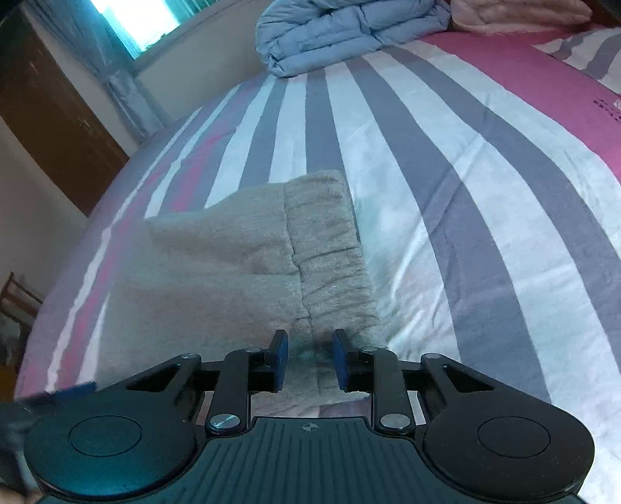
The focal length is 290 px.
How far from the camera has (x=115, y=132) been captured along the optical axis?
148.2cm

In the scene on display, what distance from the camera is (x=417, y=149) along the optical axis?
25.7cm

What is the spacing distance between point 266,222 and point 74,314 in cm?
49.7

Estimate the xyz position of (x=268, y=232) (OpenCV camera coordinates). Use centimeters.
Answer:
(-2.5, -2.3, 17.5)

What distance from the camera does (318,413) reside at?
0.135 metres

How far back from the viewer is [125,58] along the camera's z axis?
112.2 centimetres

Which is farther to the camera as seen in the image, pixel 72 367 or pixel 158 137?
pixel 158 137

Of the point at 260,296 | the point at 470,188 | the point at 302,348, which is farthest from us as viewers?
the point at 470,188

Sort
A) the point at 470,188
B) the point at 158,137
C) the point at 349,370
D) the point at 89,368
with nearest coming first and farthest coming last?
1. the point at 349,370
2. the point at 470,188
3. the point at 89,368
4. the point at 158,137

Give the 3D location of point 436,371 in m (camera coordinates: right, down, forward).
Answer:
(0.038, 0.031, 0.078)

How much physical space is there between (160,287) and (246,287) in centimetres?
9.1

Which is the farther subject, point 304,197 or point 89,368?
point 89,368

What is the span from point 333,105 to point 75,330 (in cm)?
57.4

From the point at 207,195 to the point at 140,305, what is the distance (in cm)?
22.8

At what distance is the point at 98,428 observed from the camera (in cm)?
4.4

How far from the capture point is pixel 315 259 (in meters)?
0.156

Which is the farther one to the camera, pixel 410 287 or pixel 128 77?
pixel 128 77

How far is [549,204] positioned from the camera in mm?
160

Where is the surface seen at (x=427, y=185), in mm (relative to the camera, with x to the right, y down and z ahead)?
(99, -71, 224)

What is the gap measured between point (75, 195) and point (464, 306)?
2.719 meters

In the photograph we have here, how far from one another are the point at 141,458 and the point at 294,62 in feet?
2.701

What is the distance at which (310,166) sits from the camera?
1.038 ft

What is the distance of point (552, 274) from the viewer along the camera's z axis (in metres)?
0.135
